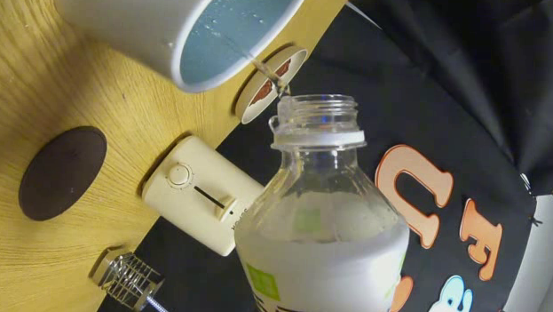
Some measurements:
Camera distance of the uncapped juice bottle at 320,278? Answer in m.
0.072
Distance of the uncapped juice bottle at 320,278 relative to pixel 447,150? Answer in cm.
93.6
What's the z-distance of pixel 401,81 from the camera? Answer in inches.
33.3
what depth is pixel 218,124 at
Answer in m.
0.471
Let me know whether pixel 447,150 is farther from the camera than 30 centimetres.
Yes
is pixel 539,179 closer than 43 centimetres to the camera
No
